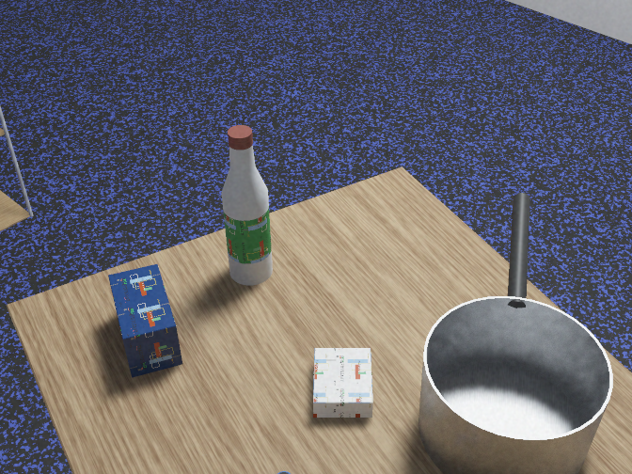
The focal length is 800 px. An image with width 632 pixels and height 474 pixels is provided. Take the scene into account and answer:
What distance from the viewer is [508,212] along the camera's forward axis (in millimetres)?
2633

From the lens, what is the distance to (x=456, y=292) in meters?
1.097

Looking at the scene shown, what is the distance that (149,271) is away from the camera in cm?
103.3

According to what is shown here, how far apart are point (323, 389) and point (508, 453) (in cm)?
23.4

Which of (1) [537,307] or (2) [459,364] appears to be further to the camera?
(2) [459,364]

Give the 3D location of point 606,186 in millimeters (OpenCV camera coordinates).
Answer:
(1001, -174, 2736)

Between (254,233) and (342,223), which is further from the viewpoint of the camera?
(342,223)

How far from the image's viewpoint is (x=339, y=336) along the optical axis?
3.407ft

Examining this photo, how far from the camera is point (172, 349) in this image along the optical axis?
0.982 metres

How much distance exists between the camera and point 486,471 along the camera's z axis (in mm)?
827

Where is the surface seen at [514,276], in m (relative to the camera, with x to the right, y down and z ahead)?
(0.237, 0.046, 0.948)

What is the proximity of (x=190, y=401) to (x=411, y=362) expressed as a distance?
27.4 cm

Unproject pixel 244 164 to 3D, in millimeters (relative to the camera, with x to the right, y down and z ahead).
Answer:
(-88, -90, 999)

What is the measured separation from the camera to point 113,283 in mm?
1016

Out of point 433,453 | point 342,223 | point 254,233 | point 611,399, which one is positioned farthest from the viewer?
point 342,223

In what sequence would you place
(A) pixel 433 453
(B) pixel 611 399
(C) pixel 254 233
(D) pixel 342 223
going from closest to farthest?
(A) pixel 433 453 < (B) pixel 611 399 < (C) pixel 254 233 < (D) pixel 342 223

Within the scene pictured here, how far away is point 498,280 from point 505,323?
0.172 m

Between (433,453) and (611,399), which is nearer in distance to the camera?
(433,453)

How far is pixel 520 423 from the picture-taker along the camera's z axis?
92.5 cm

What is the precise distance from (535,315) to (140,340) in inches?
18.31

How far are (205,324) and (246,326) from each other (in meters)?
0.054

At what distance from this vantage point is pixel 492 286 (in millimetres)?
1106

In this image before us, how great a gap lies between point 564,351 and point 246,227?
0.423 m
